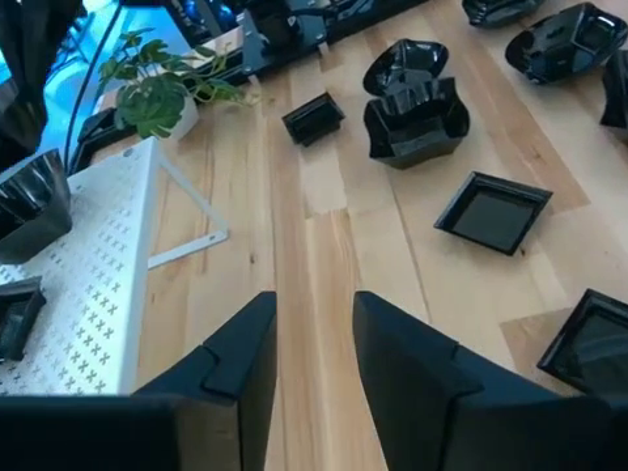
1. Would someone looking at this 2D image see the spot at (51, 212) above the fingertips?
yes
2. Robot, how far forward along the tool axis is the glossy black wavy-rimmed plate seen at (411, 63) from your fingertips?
about 38.4 cm
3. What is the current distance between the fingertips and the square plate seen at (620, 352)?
about 23.9 cm
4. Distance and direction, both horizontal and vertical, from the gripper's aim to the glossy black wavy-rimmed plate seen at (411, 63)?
right by 12.8 cm / up by 7.9 cm
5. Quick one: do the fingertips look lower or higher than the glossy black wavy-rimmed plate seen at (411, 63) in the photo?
lower
